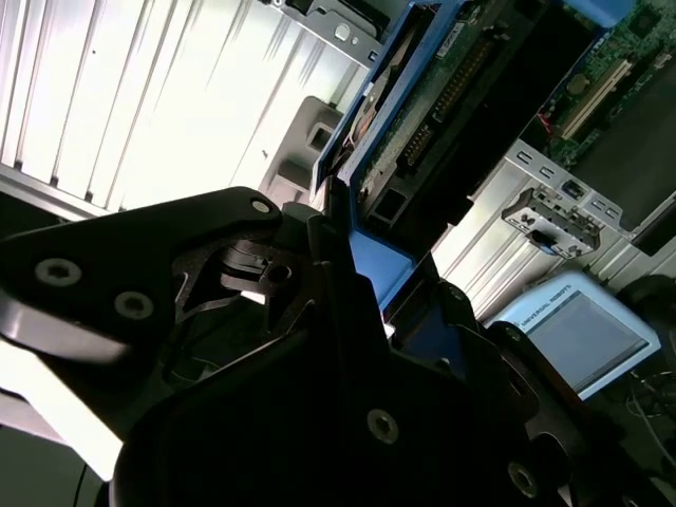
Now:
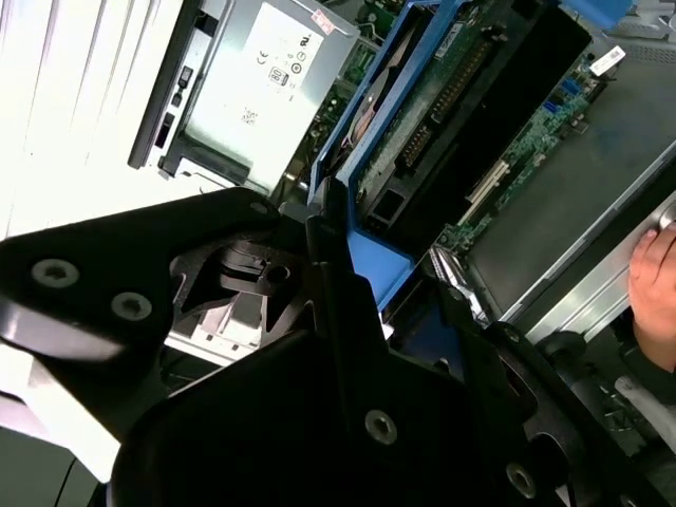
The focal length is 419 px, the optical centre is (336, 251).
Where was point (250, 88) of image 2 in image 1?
out of view
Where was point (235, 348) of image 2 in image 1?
hidden
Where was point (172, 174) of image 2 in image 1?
[304, 12]
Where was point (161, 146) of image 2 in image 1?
out of view
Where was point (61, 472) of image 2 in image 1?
hidden
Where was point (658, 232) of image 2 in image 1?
out of view
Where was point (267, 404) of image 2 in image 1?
on the gripper
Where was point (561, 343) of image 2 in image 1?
[650, 288]
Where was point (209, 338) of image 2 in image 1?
hidden
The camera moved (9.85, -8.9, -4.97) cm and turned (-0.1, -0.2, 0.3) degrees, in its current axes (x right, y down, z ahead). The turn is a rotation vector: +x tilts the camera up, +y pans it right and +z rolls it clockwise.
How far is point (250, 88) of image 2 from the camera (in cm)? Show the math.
Match in image 1: out of view, so can't triangulate
Depth by eye ≈ 28.2 cm
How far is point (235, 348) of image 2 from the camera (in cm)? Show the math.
Match in image 1: hidden, so can't triangulate
Depth by eye ≈ 61.8 cm
